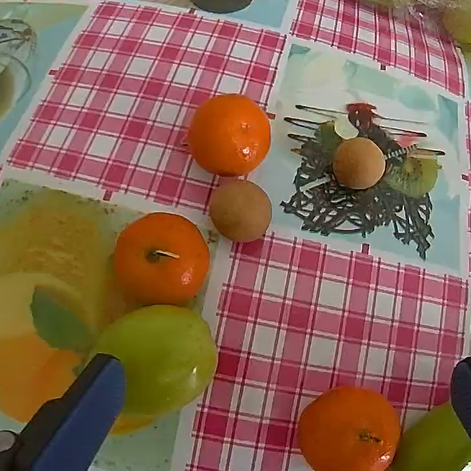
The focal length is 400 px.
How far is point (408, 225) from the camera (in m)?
0.197
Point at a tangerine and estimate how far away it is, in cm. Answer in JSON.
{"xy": [349, 431], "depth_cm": 12.9}
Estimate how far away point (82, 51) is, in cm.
18.8
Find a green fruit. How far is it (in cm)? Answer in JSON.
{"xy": [166, 352], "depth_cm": 12.3}
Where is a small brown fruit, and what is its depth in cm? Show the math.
Pixel: (238, 208)
Opposite edges: (208, 211), (271, 211)
Size in the image = 271 - 208 = 63 px
Actual size ≈ 2.6 cm
Depth = focal length * actual size / size in the image = 400 * 2.6 / 63 = 16.5 cm
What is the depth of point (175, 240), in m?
0.141
